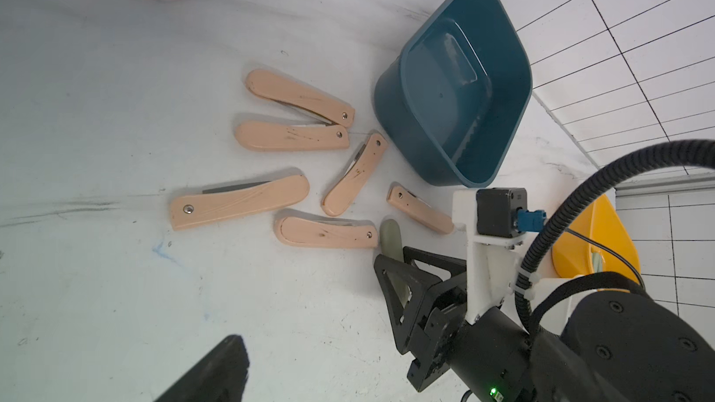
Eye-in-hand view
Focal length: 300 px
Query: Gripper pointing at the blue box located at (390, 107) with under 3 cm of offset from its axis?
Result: yes
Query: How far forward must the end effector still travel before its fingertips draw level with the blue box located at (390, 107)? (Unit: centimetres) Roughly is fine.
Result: About 22 cm, forward only.
